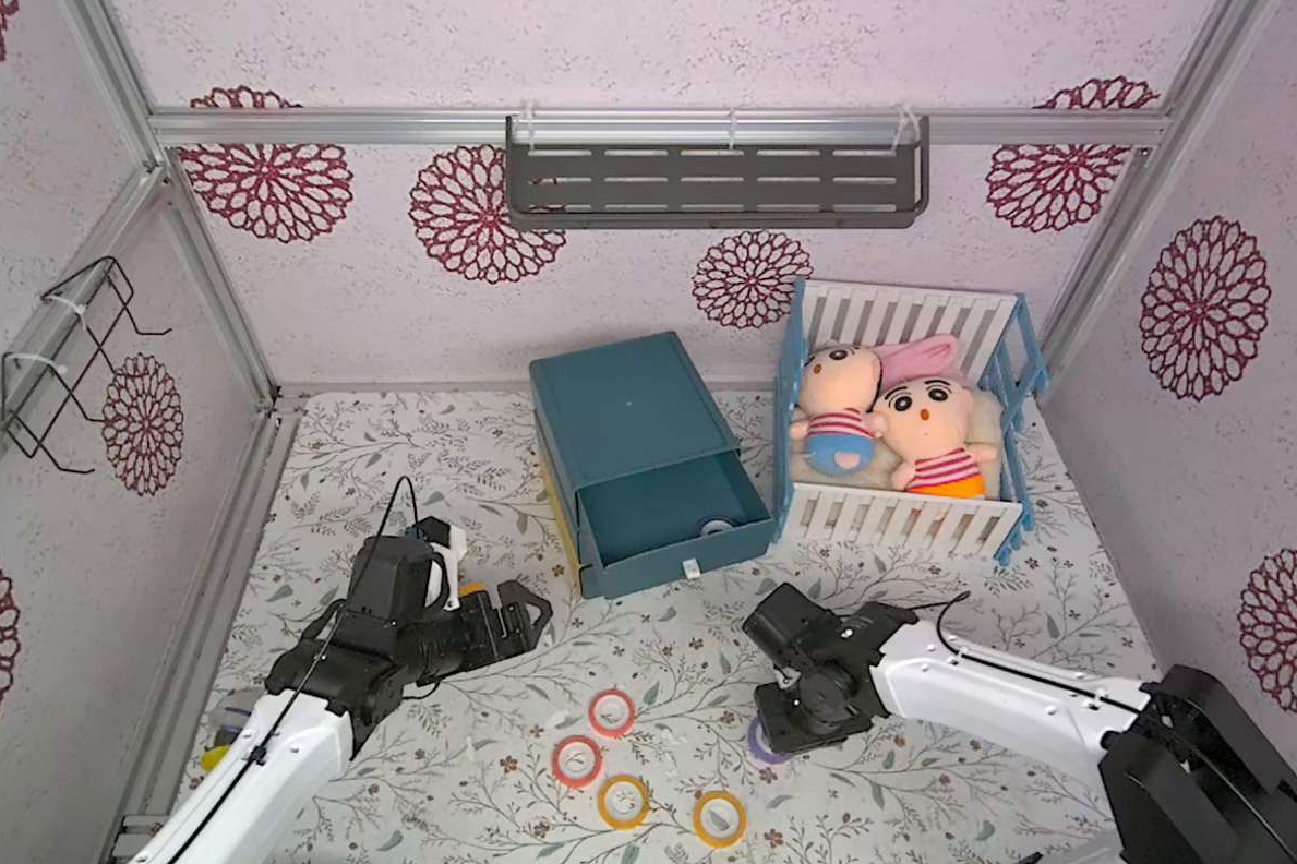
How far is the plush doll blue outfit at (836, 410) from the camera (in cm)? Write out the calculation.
Opposite edges: (831, 474), (842, 345)
True size ≈ 17.1 cm
Apparent size = √((842 - 831)² + (474 - 345)²) = 129 px
Focal length ≈ 810 px
Depth = focal length × true size / apparent size = 810 × 17.1 / 129 = 107.4 cm
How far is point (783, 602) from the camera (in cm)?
71.6
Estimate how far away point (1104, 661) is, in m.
0.96
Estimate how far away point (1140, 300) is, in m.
1.05
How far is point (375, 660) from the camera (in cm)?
59.9
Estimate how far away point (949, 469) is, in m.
1.01
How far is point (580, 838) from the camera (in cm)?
83.2
